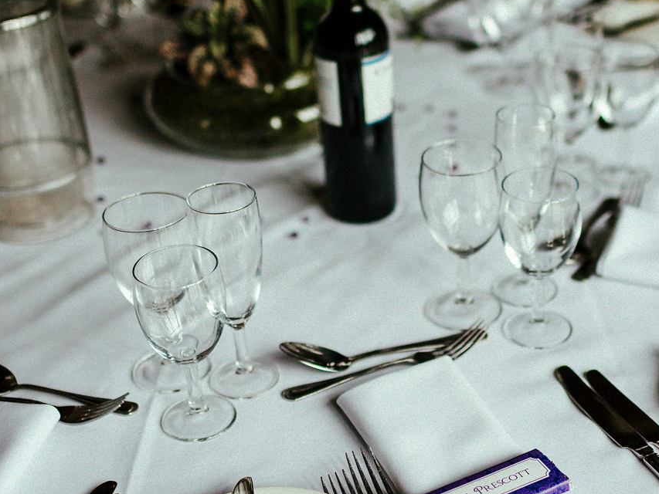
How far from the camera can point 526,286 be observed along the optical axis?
45.4 inches

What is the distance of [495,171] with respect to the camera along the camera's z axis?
3.36 feet

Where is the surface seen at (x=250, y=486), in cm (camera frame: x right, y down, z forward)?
(-7, 23, 83)

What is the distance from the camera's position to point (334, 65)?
117cm

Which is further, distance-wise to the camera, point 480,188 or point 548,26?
point 548,26

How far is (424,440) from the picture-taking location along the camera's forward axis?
2.90 ft

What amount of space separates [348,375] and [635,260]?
43 centimetres

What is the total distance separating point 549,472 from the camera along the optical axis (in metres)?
0.81

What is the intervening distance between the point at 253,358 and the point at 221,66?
59cm

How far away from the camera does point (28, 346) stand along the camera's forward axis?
3.76 feet

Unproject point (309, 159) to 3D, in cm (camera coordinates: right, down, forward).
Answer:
(-3, -15, 154)

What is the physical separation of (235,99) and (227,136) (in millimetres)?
64

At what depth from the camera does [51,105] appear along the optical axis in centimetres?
137

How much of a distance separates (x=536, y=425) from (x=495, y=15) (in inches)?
42.9

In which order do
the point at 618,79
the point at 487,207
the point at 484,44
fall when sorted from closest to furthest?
the point at 487,207 < the point at 618,79 < the point at 484,44

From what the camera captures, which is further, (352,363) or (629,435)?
(352,363)

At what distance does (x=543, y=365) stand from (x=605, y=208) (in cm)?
38

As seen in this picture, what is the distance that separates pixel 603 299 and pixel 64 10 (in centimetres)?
163

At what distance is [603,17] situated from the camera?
1907 millimetres

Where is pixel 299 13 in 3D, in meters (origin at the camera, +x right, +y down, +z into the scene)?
(-0.05, -0.39, 1.50)

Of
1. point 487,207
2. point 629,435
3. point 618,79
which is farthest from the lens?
point 618,79

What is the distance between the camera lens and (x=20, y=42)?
4.23ft
